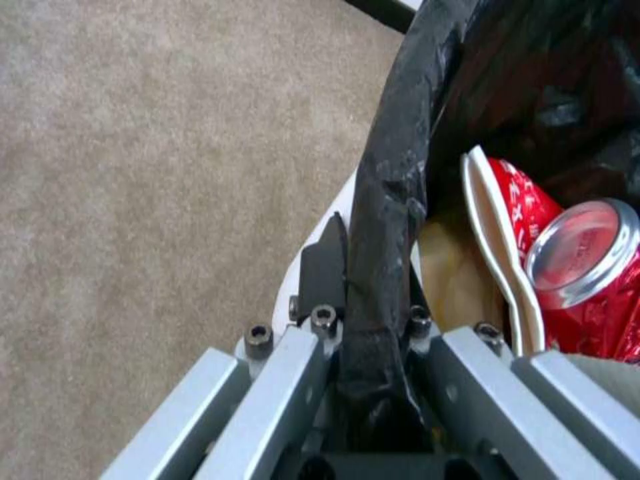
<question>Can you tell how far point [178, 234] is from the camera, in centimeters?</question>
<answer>45.9 cm.</answer>
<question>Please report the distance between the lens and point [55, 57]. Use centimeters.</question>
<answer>47.7 cm.</answer>
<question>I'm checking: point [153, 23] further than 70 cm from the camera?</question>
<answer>Nope.</answer>
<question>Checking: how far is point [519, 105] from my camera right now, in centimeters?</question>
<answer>18.5 cm.</answer>
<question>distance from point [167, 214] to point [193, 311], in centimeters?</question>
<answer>11.4 cm.</answer>
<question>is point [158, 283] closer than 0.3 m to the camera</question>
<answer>Nope.</answer>
